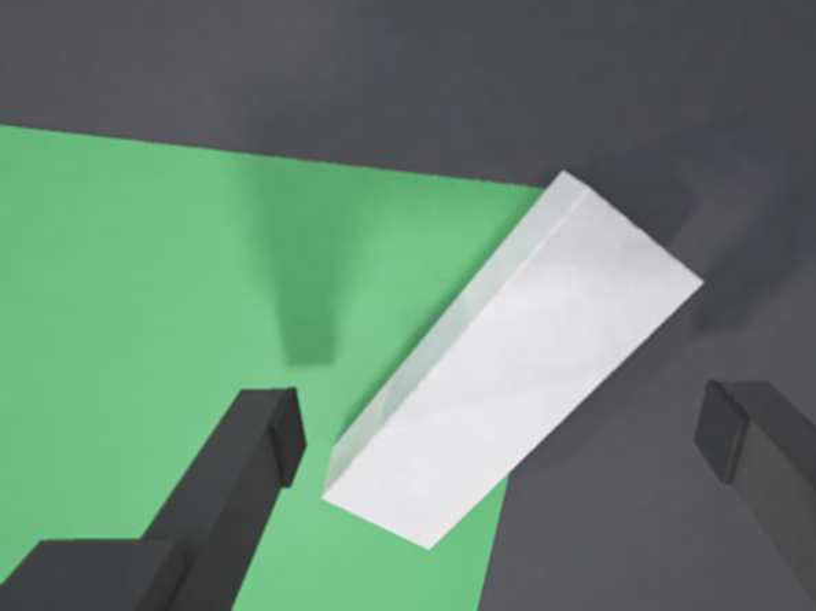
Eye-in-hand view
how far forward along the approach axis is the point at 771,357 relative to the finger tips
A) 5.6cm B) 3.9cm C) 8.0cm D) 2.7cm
D)
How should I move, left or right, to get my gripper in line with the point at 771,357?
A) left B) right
B)
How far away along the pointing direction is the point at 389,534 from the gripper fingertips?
2.0cm
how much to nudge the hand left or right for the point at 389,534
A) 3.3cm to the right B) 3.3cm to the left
B)
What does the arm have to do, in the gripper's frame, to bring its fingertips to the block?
0.1cm to the right, 1.4cm up, 0.1cm forward
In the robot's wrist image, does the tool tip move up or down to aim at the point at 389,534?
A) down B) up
A)
